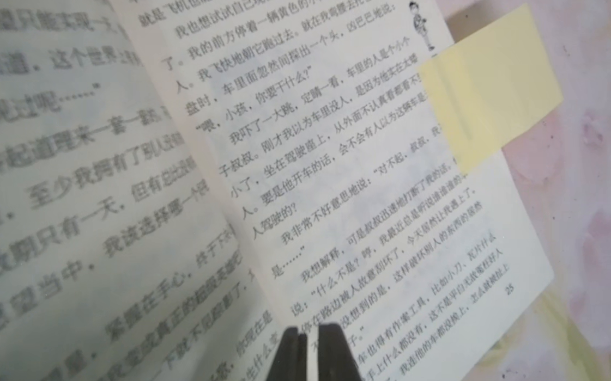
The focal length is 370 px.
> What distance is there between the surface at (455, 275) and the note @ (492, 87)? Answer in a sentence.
That's roughly 8.1 cm.
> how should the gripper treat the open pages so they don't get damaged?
gently, without creasing or tearing
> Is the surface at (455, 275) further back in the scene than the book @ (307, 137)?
yes
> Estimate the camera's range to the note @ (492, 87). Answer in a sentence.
The camera is 16.4 cm from the note @ (492, 87).
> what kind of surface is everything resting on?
pale pinkish, floral-looking surface
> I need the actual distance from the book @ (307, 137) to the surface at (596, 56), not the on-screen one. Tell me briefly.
approx 20.9 cm
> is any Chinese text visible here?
Yes, there's printed Chinese text in view.
